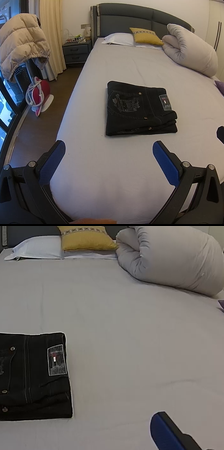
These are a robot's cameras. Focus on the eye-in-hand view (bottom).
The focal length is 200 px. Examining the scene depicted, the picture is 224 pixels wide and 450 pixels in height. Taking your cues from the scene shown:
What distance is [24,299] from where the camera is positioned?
27.04 inches

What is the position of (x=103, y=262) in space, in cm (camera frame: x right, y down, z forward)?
(-4.5, -54.6, 134.4)

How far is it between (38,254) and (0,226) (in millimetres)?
682

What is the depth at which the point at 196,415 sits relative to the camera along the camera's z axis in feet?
1.269

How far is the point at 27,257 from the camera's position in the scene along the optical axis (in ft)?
4.127

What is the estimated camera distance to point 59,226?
1.435 meters

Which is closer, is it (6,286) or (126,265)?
(6,286)

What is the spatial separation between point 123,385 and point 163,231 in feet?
2.826

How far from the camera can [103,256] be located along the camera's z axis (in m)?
1.426

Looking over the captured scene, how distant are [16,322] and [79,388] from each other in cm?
31.8

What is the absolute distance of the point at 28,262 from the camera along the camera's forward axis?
116.9 centimetres

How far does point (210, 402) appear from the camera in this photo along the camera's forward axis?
1.405 ft

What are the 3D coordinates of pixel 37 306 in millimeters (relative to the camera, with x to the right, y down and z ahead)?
(-262, -118, 656)

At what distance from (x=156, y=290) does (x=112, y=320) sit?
1.512ft

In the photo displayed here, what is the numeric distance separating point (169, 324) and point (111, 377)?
0.369 meters

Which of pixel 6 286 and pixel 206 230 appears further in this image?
pixel 206 230

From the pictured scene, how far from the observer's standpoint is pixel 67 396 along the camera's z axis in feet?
1.132

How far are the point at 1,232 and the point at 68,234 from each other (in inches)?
29.34

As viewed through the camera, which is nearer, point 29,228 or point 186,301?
point 186,301

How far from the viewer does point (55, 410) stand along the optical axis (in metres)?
0.324

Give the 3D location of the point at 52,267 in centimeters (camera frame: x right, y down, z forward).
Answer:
(-34.0, -43.6, 109.1)

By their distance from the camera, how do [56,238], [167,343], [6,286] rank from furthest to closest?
[56,238] → [6,286] → [167,343]

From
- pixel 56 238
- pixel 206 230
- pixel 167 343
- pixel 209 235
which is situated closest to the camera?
pixel 167 343
